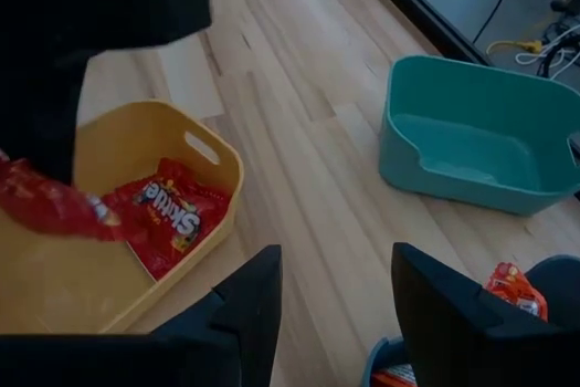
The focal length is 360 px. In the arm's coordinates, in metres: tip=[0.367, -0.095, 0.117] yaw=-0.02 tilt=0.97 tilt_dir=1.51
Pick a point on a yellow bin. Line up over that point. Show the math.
Yellow bin: pixel (28, 282)
Spot straight below the gripper: (301, 353)
Offset right in the picture: about -0.170 m
Offset up in the picture: about 0.038 m
Picture right, in the arm's axes = (cos(yaw), sin(yaw)) = (cos(-0.02), sin(-0.02)) = (1.000, -0.020)
Picture up, in the arm's axes = (-sin(yaw), cos(yaw)) = (0.020, 1.000)
Move = offset right * picture right + offset up * picture up = -0.170 * (1.000, -0.020) + 0.038 * (0.020, 1.000) = (-0.169, 0.041) m
Goal = tip + move = (0.367, -0.095) + (-0.169, 0.041) = (0.198, -0.054) m
Distance to move = sqrt((-0.169)^2 + 0.041^2) = 0.174 m
Lined up already (within 0.02 m)? 0.174 >= 0.02, so no
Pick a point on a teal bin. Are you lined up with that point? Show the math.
Teal bin: pixel (482, 123)
Spot straight below the gripper: (301, 353)
Offset right in the picture: about 0.164 m
Offset up in the picture: about 0.193 m
Picture right, in the arm's axes = (cos(yaw), sin(yaw)) = (cos(-0.02), sin(-0.02)) = (1.000, -0.020)
Picture up, in the arm's axes = (-sin(yaw), cos(yaw)) = (0.020, 1.000)
Move = offset right * picture right + offset up * picture up = 0.164 * (1.000, -0.020) + 0.193 * (0.020, 1.000) = (0.168, 0.190) m
Goal = tip + move = (0.367, -0.095) + (0.168, 0.190) = (0.535, 0.095) m
Distance to move = sqrt(0.168^2 + 0.190^2) = 0.254 m
Lined up (within 0.02 m)? 0.254 >= 0.02, so no
